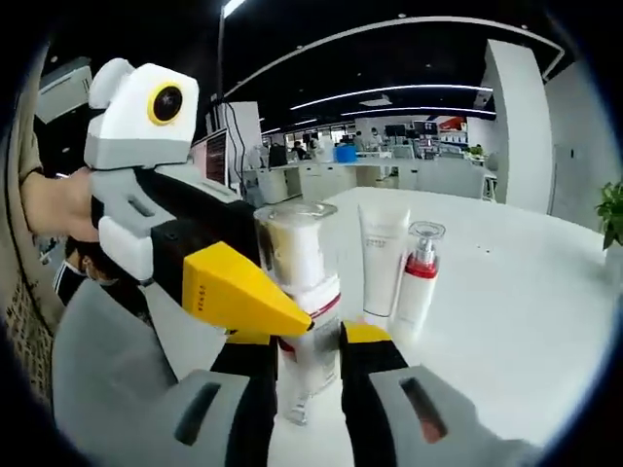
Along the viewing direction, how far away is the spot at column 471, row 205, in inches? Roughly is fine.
27 inches
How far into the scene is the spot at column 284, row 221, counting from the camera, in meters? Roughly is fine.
0.07 meters
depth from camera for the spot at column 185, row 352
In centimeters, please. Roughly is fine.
24 centimeters
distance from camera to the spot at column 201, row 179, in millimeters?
127 millimeters
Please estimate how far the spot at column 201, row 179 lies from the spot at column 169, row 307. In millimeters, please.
377 millimeters
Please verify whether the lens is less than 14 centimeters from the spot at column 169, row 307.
no
